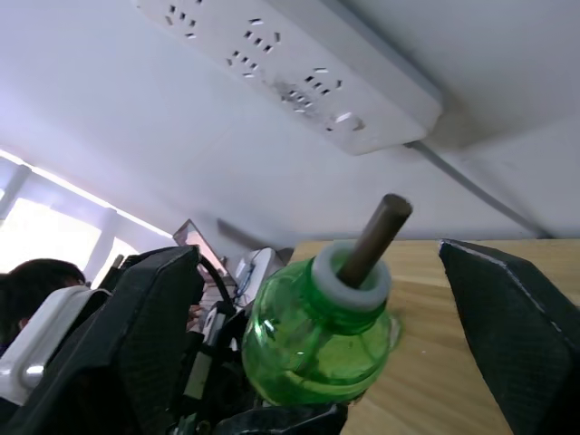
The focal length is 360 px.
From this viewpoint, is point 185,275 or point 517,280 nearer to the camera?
point 517,280

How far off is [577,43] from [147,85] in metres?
0.392

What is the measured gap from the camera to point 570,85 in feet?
0.609

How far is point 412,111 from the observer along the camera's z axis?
21.0 cm

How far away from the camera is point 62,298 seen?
0.143 m

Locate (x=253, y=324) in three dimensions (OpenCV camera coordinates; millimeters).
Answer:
(-12, 37, 120)

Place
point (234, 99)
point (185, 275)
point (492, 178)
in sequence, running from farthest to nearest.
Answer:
point (234, 99)
point (492, 178)
point (185, 275)

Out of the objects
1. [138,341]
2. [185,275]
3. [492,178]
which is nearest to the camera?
[138,341]

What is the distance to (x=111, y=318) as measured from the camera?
64 mm

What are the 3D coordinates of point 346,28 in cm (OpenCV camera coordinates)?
(3.1, -10.3, 19.1)

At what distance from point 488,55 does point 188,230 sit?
0.962 m

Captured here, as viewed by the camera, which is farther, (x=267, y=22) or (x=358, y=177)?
(x=358, y=177)

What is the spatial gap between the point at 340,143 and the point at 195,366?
7.48 inches

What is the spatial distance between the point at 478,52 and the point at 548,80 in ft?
0.131

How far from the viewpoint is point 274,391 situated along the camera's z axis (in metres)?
0.106

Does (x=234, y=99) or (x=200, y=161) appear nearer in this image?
(x=234, y=99)

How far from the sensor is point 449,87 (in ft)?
0.728

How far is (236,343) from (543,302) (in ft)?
0.467

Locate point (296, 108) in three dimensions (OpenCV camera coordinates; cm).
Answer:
(0.5, -7.8, 25.5)

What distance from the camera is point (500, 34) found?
0.177 metres

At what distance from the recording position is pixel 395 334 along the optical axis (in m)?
0.385

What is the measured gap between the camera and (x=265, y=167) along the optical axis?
0.481 m

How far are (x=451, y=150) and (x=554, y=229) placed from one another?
129mm
